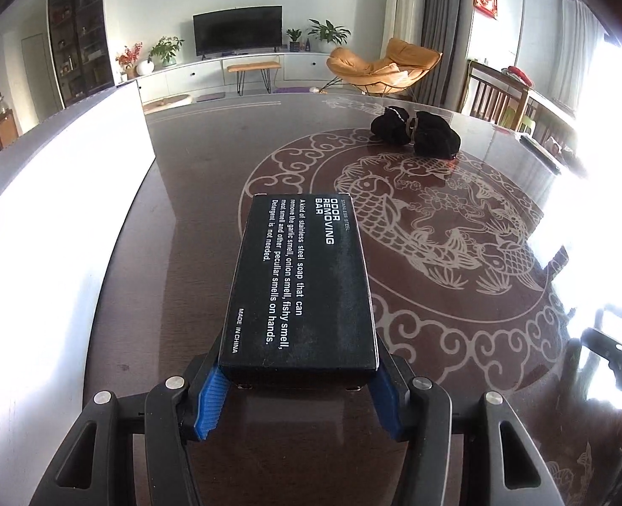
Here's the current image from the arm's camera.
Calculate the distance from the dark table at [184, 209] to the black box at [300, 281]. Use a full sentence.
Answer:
The direct distance between the dark table at [184, 209] and the black box at [300, 281] works out to 0.147m.
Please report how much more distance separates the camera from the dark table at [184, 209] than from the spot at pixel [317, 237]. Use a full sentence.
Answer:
Relative to the camera, the dark table at [184, 209] is deeper than the spot at pixel [317, 237] by 0.079m.
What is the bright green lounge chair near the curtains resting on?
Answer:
The lounge chair is orange-tan, not green; it's on the floor.
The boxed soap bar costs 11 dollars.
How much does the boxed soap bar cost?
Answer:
11 dollars
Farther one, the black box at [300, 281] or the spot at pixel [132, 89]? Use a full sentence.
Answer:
Of the two, the black box at [300, 281] and the spot at pixel [132, 89], the farther is the spot at pixel [132, 89].
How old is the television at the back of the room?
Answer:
The photo can't show how old the television is.
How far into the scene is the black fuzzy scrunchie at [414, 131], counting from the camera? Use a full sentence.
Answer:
The camera depth at the black fuzzy scrunchie at [414, 131] is 0.265m.
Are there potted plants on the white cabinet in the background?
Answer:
Yes, there are.
